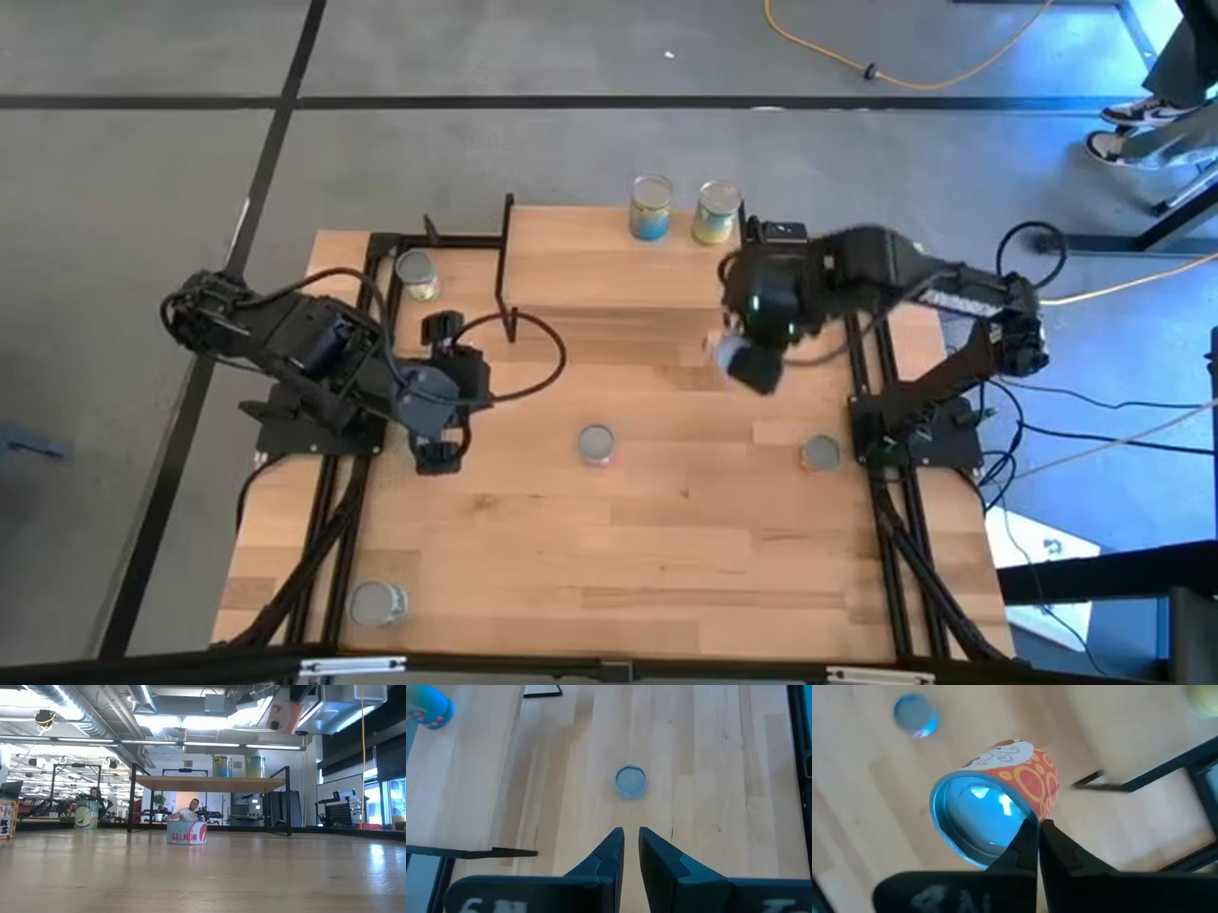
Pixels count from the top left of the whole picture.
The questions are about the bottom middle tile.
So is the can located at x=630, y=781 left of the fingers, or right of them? Right.
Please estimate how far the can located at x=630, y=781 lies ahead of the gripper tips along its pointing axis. Around 12.4 in.
